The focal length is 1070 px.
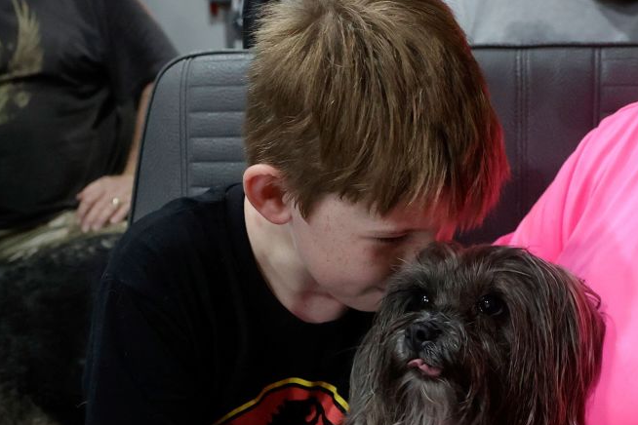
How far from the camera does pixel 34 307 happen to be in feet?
7.78

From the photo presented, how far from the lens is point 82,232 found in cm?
325

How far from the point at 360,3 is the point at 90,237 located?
1529 millimetres

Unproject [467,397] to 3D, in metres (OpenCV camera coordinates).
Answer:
(0.17, 0.22, 1.24)

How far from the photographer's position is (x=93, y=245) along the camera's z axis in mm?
2512

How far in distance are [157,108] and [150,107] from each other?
0.01m

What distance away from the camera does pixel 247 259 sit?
1384mm

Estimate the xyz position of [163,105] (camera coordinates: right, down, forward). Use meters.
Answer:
(-0.26, -0.18, 1.91)

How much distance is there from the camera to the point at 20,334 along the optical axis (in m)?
2.38

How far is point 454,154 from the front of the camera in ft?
3.98

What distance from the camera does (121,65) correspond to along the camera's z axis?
338 cm

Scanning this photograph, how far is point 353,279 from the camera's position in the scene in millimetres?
1306

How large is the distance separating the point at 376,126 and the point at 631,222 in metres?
0.34

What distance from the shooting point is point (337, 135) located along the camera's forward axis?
47.3 inches

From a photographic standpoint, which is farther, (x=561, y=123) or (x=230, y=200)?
(x=561, y=123)

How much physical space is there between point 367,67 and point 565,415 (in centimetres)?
47

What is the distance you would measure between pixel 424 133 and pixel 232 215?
338 mm

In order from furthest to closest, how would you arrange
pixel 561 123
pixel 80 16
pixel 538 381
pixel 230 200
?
1. pixel 80 16
2. pixel 561 123
3. pixel 230 200
4. pixel 538 381

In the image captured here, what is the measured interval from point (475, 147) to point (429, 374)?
27 cm

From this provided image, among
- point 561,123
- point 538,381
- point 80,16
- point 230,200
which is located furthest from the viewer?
point 80,16

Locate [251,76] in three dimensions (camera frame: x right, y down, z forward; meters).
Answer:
(-0.08, -0.16, 1.32)

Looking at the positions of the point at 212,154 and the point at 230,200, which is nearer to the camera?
the point at 230,200
